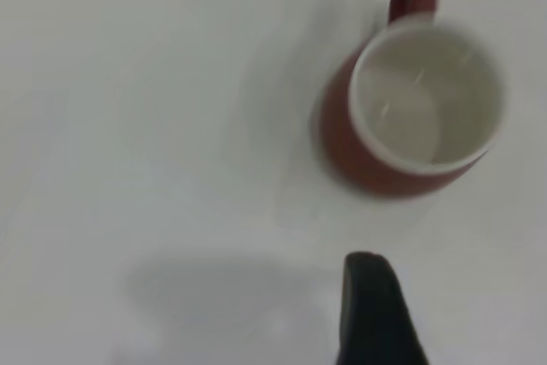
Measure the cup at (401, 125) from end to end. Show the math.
True size ≈ 10.9 cm
Endpoints: (360, 186), (466, 31)
Size in the image = √((466 - 360)² + (186 - 31)²) = 188 px
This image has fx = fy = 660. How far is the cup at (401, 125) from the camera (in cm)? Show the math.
Distance from the camera = focal length × true size / size in the image = 660 × 10.9 / 188 = 38.3 cm
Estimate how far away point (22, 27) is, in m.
0.47
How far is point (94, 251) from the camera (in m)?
0.44
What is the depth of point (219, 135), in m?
0.45
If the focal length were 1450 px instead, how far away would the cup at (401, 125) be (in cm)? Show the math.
Distance from the camera = focal length × true size / size in the image = 1450 × 10.9 / 188 = 84.1 cm
